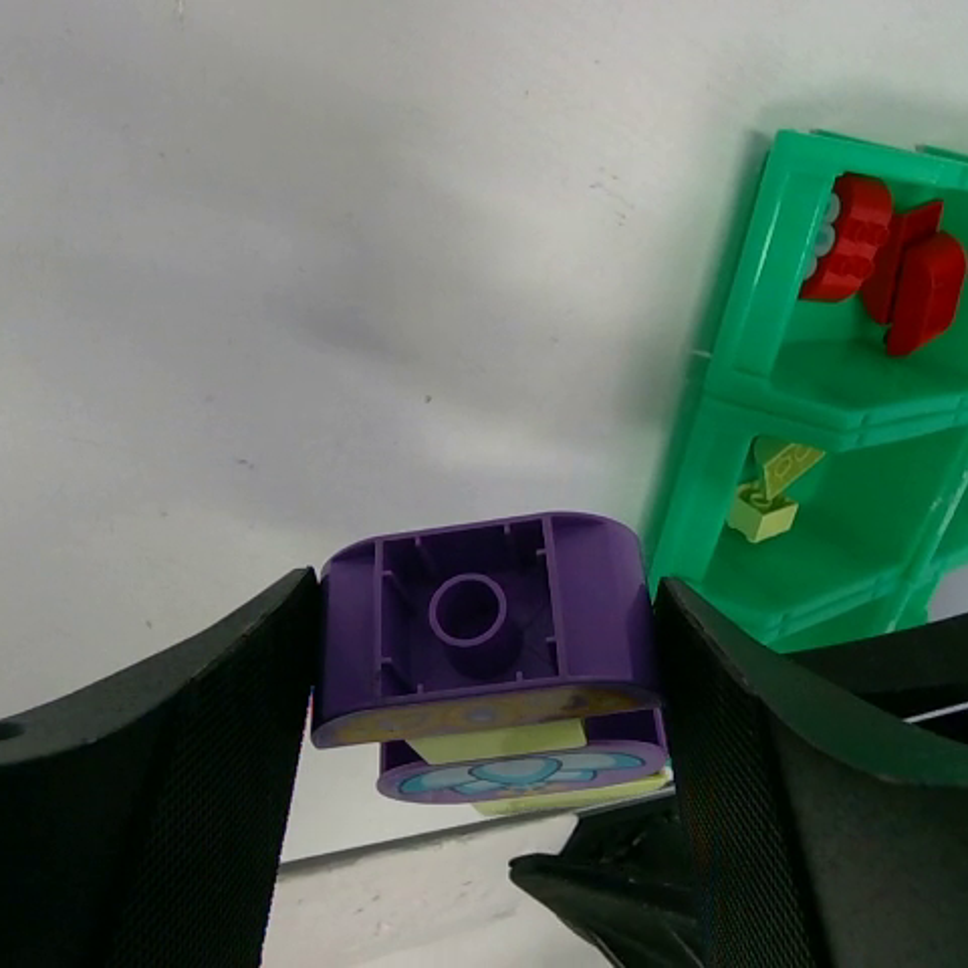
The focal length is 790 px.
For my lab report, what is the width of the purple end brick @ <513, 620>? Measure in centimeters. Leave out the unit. 3.3
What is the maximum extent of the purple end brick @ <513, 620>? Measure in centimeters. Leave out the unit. 5.4
